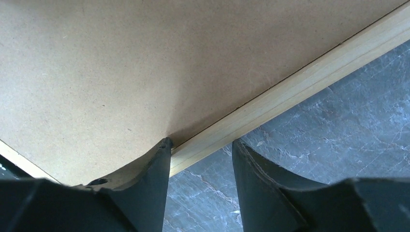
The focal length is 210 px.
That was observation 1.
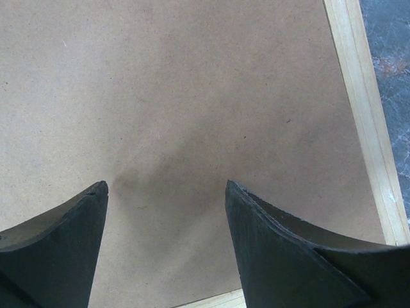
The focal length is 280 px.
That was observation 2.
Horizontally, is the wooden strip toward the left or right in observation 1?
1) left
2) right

2

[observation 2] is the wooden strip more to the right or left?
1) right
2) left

1

